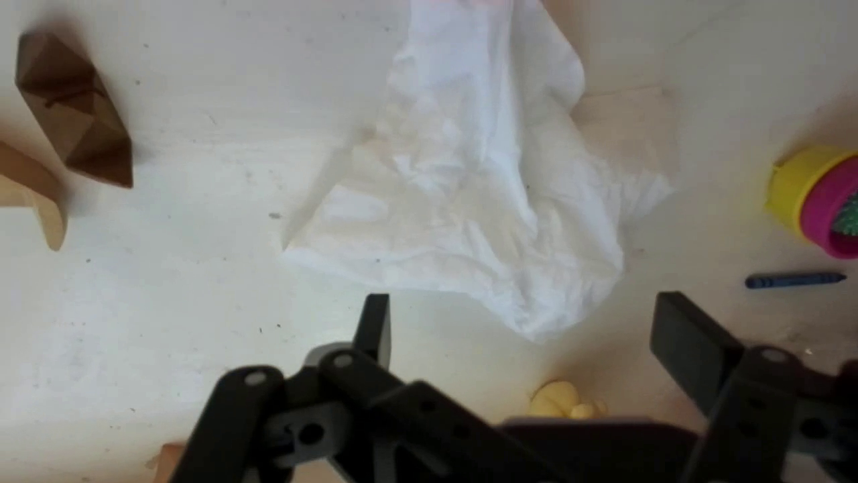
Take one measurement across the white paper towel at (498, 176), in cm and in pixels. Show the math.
Physical size ≈ 14.2 cm
Edges: (441, 289), (567, 43)
Size in pixels = √((567 − 441)² + (289 − 43)²) = 276 px
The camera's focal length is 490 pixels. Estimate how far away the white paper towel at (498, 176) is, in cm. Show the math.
Distance = focal length × physical size / size in pixels = 490 × 14.2 / 276 = 25.2 cm
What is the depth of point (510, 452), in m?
0.077
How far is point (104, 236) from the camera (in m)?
0.242
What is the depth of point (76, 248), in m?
0.242
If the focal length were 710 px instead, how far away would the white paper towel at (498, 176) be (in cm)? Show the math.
Distance = focal length × physical size / size in pixels = 710 × 14.2 / 276 = 36.5 cm
